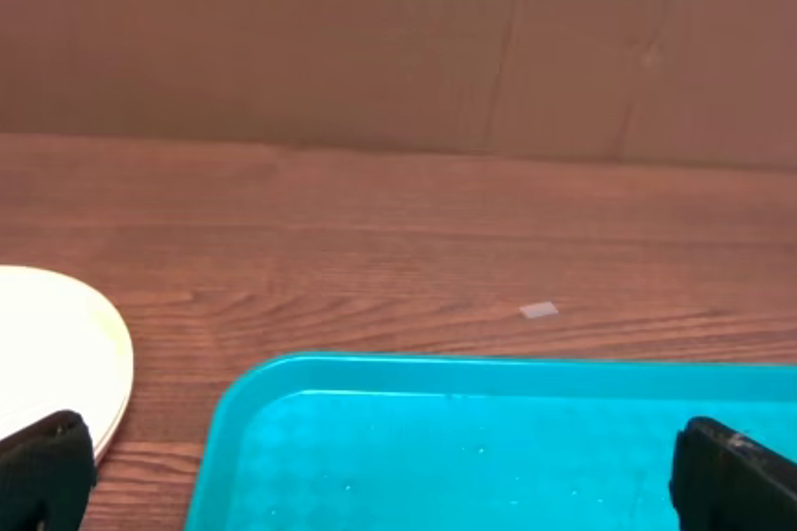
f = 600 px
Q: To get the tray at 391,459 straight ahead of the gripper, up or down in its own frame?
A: down
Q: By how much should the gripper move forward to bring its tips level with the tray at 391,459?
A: about 14.1 centimetres
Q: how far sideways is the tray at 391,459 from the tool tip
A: right: 0.4 centimetres
